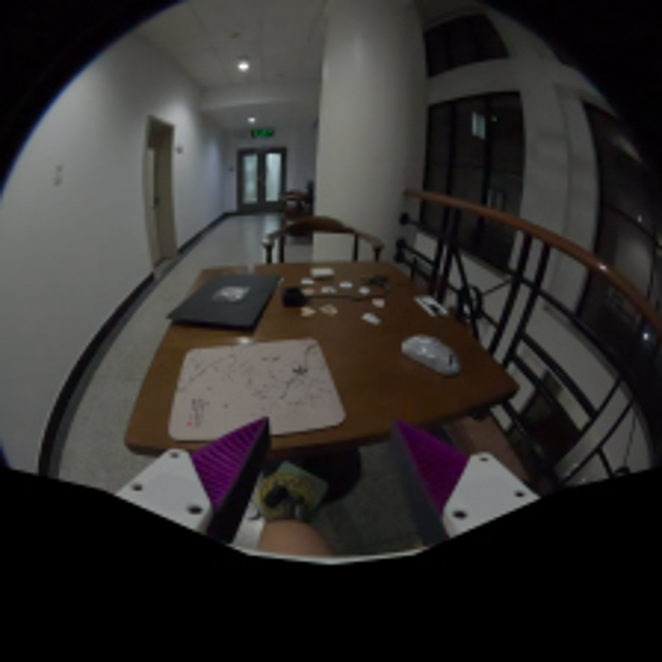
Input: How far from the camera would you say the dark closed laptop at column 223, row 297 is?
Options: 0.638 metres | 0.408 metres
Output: 0.638 metres
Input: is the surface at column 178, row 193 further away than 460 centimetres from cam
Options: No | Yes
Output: No
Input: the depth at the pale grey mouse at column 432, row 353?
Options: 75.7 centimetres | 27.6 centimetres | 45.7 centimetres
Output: 45.7 centimetres
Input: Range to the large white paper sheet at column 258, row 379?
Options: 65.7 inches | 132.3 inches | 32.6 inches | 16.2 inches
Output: 16.2 inches
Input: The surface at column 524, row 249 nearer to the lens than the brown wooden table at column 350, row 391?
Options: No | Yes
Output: No
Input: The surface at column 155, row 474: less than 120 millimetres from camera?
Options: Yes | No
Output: Yes
